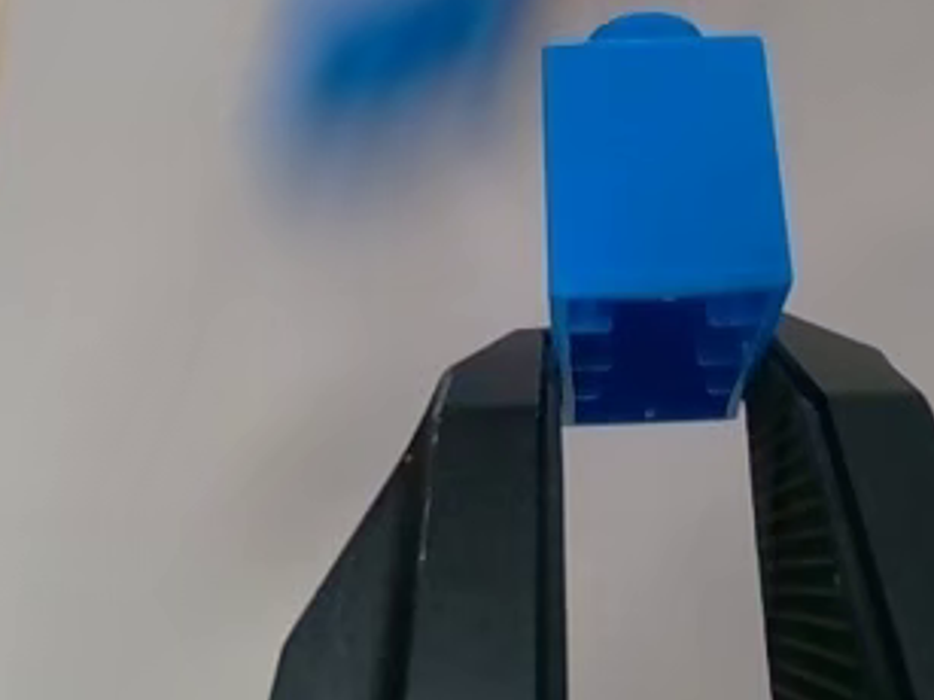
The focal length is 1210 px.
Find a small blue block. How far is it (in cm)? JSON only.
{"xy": [667, 217], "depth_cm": 8.6}
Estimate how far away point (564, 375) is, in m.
0.088
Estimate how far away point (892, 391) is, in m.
0.077
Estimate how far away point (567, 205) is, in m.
0.083
